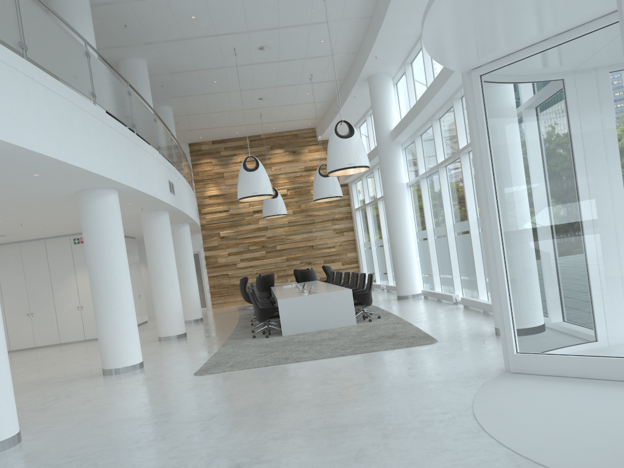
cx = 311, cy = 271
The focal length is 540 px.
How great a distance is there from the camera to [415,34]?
481 inches

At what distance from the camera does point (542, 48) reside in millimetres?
4932

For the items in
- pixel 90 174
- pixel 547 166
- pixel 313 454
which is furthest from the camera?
pixel 90 174

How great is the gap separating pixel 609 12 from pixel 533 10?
0.78 meters

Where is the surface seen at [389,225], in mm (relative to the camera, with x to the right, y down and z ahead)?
(2135, -1272, 14849)

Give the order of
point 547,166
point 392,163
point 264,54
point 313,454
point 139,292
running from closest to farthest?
point 313,454 < point 547,166 < point 264,54 < point 392,163 < point 139,292

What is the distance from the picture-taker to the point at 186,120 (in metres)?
18.4

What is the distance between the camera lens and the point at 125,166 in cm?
912

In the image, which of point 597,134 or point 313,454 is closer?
point 313,454

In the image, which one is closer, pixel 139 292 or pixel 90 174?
pixel 90 174

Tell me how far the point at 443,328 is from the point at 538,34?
5256 millimetres

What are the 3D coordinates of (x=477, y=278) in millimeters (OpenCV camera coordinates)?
(3321, 147, 10846)

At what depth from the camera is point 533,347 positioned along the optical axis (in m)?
5.38

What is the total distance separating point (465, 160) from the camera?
1080 cm

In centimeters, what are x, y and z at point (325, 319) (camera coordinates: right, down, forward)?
(27, 95, 1075)

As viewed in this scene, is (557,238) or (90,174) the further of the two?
(90,174)

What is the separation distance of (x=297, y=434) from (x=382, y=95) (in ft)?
39.1

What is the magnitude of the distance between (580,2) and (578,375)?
126 inches

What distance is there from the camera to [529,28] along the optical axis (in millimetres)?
4567

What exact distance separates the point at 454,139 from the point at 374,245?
9015 mm

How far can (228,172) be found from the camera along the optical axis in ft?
71.4

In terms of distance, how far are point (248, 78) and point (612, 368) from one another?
1286 cm

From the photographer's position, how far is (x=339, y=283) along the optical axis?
15.0 m
